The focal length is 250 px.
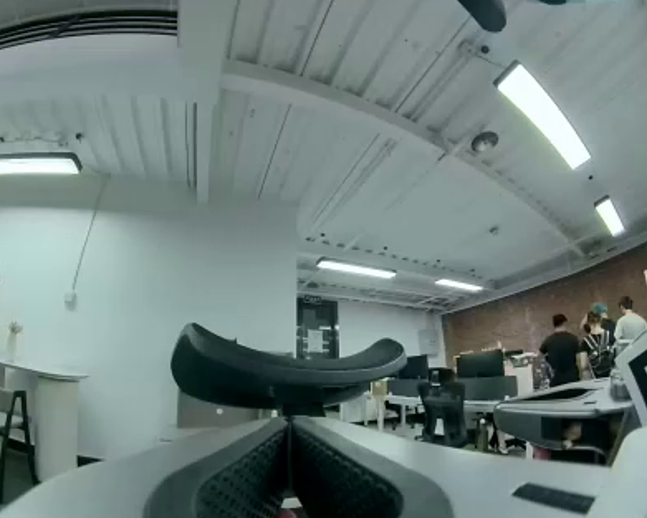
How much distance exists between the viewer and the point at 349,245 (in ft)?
11.895

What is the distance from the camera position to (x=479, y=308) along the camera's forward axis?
5.381m

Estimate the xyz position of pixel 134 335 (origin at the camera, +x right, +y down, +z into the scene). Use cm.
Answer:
(-143.5, 54.8, 152.0)

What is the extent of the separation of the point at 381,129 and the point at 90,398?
2.858 meters

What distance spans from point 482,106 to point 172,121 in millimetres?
2370

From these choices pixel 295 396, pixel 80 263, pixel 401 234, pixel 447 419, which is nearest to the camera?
pixel 295 396

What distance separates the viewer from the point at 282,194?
259.0cm

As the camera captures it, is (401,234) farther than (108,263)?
Yes

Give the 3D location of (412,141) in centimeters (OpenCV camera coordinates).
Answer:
(66.9, -87.9, 180.1)

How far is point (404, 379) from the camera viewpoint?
3.329 m

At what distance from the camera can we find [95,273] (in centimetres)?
155.3

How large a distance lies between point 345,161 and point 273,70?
3.339ft

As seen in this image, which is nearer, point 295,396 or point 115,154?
point 295,396

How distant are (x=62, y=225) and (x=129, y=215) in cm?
65.9

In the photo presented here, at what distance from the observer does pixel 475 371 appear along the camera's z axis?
2.445 metres

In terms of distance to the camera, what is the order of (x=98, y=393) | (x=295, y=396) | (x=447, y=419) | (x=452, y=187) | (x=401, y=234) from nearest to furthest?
(x=295, y=396), (x=98, y=393), (x=447, y=419), (x=452, y=187), (x=401, y=234)

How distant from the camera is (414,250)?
385.9cm

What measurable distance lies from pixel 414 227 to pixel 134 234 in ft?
10.425

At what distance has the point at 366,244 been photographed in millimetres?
3629

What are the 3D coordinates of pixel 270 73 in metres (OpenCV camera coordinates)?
(-0.291, -1.165, 1.389)

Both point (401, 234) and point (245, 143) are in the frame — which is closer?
point (245, 143)

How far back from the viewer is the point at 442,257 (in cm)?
406.8

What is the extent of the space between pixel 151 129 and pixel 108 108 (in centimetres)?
38.1
